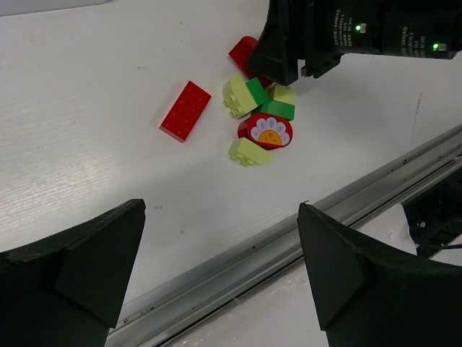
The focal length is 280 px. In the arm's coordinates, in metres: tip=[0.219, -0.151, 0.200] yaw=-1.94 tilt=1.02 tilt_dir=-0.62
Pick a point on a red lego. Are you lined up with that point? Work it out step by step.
Red lego: pixel (180, 121)
Spot straight below the gripper: (163, 203)
Gap right in the image ~ 0.013 m
Gap up in the image ~ 0.092 m
Image right, in the arm's axes = (cos(yaw), sin(yaw)) = (cos(-1.94), sin(-1.94)) = (-0.361, -0.933)
Image up, in the arm's axes = (-sin(yaw), cos(yaw)) = (0.933, -0.361)
Move = gap right * image right + gap up * image up = 0.013 * (-0.361, -0.933) + 0.092 * (0.933, -0.361) = (0.081, -0.045) m
Goal = tip + move = (0.219, -0.151) + (0.081, -0.045) = (0.300, -0.196) m
Distance to move = sqrt(0.081**2 + (-0.045)**2) = 0.093 m
Lined up (within 0.02 m)? 0.093 >= 0.02, so no
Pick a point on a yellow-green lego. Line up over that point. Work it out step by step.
Yellow-green lego: pixel (238, 97)
Spot straight below the gripper: (163, 203)
Gap right in the image ~ 0.078 m
Gap up in the image ~ 0.125 m
Image right, in the arm's axes = (cos(yaw), sin(yaw)) = (cos(-1.94), sin(-1.94)) = (-0.361, -0.933)
Image up, in the arm's axes = (-sin(yaw), cos(yaw)) = (0.933, -0.361)
Move = gap right * image right + gap up * image up = 0.078 * (-0.361, -0.933) + 0.125 * (0.933, -0.361) = (0.088, -0.118) m
Goal = tip + move = (0.219, -0.151) + (0.088, -0.118) = (0.307, -0.269) m
Distance to move = sqrt(0.088**2 + (-0.118)**2) = 0.147 m
Lined up before the move (within 0.02 m)? 0.147 >= 0.02, so no
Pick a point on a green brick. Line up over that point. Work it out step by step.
Green brick: pixel (255, 88)
Spot straight below the gripper: (163, 203)
Gap right in the image ~ 0.100 m
Gap up in the image ~ 0.138 m
Image right, in the arm's axes = (cos(yaw), sin(yaw)) = (cos(-1.94), sin(-1.94)) = (-0.361, -0.933)
Image up, in the arm's axes = (-sin(yaw), cos(yaw)) = (0.933, -0.361)
Move = gap right * image right + gap up * image up = 0.100 * (-0.361, -0.933) + 0.138 * (0.933, -0.361) = (0.093, -0.143) m
Goal = tip + move = (0.219, -0.151) + (0.093, -0.143) = (0.312, -0.294) m
Distance to move = sqrt(0.093**2 + (-0.143)**2) = 0.171 m
Lined up before the move (within 0.02 m)? 0.171 >= 0.02, so no
